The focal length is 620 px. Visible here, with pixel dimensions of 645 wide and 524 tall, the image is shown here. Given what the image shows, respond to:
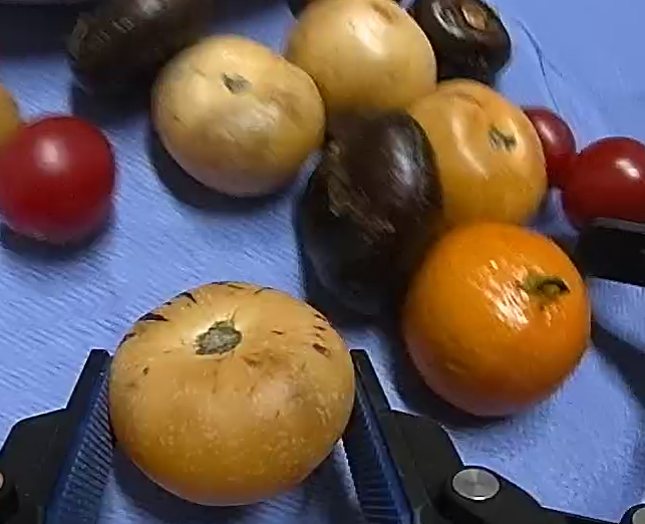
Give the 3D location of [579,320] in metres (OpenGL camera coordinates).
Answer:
(0.058, -0.014, -0.130)

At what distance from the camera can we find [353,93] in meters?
0.164

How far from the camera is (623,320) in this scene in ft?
0.592

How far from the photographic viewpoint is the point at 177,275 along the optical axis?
15.0 centimetres

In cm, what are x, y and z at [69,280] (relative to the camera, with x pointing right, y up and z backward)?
(-6.1, -0.5, -14.2)

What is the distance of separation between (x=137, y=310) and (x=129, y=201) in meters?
0.031

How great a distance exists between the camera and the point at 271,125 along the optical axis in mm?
145

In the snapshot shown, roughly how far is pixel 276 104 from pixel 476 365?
77mm

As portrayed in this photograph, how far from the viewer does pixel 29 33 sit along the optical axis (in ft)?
0.566

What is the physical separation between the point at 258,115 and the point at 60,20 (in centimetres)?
8.9

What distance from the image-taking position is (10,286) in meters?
0.136

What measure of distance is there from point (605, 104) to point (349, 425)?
19.4cm

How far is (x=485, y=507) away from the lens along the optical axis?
78 mm

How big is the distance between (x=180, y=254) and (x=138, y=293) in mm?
15

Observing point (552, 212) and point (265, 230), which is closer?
point (265, 230)

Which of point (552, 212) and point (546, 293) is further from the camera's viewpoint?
point (552, 212)

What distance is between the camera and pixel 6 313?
133mm

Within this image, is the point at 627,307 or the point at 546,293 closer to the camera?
the point at 546,293

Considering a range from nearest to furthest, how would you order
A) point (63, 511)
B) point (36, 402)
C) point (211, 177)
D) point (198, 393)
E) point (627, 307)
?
point (63, 511)
point (198, 393)
point (36, 402)
point (211, 177)
point (627, 307)

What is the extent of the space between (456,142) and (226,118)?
0.189ft

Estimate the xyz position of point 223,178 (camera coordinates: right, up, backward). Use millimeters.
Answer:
(-24, 20, -148)

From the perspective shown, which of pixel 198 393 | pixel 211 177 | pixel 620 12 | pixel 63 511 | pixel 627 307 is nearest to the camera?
pixel 63 511

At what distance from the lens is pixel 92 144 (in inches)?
5.26
